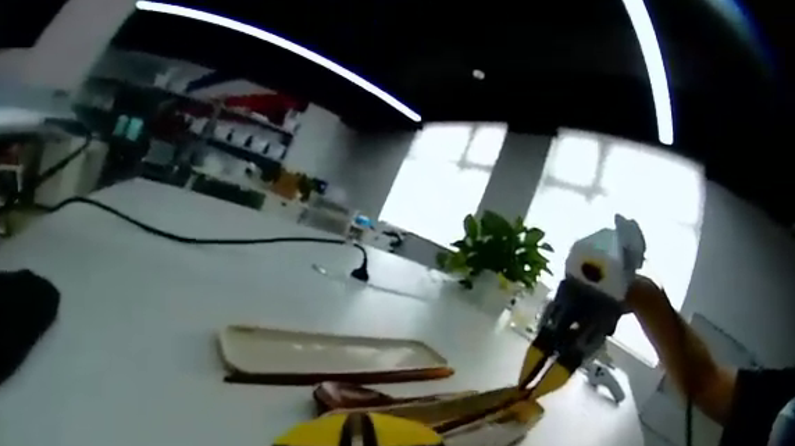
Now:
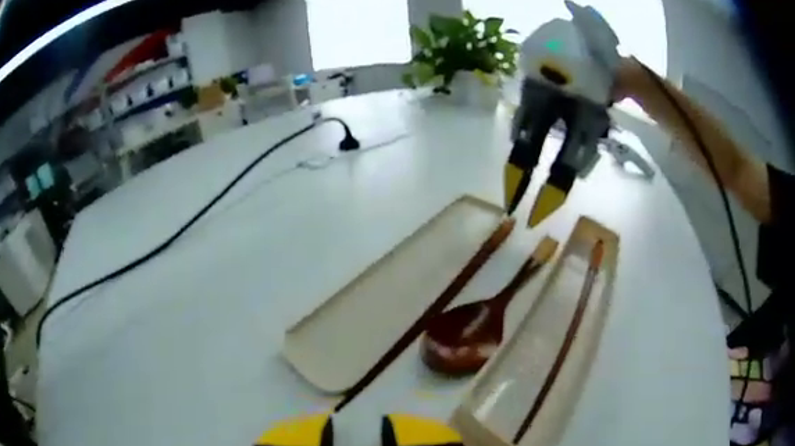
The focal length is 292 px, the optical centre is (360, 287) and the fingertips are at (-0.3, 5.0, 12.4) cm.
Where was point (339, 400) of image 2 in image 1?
[231, 374]
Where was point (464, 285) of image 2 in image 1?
[384, 382]
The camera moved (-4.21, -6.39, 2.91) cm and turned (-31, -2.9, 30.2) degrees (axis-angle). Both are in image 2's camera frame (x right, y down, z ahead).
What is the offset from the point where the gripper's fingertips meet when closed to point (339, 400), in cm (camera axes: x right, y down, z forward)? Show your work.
Same point in image 1: (231, 374)
Lens distortion: large, but it mostly cancels out here
Without the rotation = (231, 374) rotated by (31, 2.9, -30.2) degrees = (272, 265)
Disparity in y = 265 - 400 = -135 px
Pixels from centre = 265 - 287 = -22 px
Depth = (focal length * move down - pixels from centre * move ahead) / disparity = (292 * (-6.39) - (-22) * 2.91) / (-135) = (-1865.88 - (-64.02)) / (-135) = -1801.86 / (-135) = 13.3 cm
Right of the camera ~ -1.0 cm
Down from the camera ~ 5.5 cm
Offset = (right, down, depth) - fingertips = (-1.0, 5.5, 13.3) - (-0.3, 5.0, 12.4) = (-0.7, 0.5, 0.9) cm
Between the fingers? maybe
